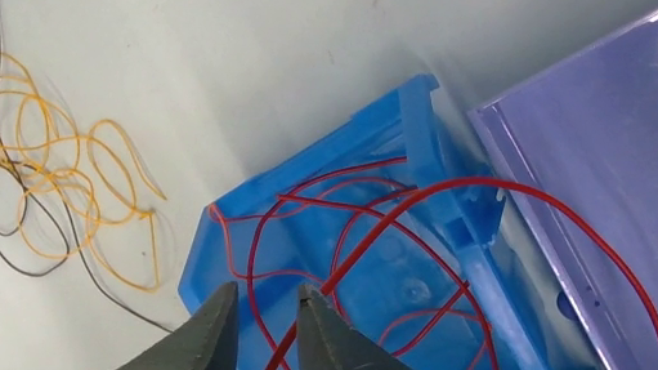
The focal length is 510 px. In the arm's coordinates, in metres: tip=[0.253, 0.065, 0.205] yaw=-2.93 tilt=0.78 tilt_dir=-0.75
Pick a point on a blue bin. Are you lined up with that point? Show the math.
Blue bin: pixel (395, 281)
Going straight down, the gripper lands at: (418, 191)
Gap right in the picture ~ -0.012 m
Gap up in the picture ~ -0.063 m
Picture right, in the arm's axes = (cos(yaw), sin(yaw)) = (cos(-2.93), sin(-2.93)) = (-0.978, -0.210)
Picture up, in the arm's axes = (-sin(yaw), cos(yaw)) = (0.210, -0.978)
Move = gap right * picture right + gap up * picture up = -0.012 * (-0.978, -0.210) + (-0.063) * (0.210, -0.978) = (-0.001, 0.064) m
Goal = tip + move = (0.253, 0.065) + (-0.001, 0.064) = (0.252, 0.129) m
Distance to move = sqrt((-0.001)**2 + 0.064**2) = 0.064 m
Lined up (within 0.02 m)? 0.064 >= 0.02, so no
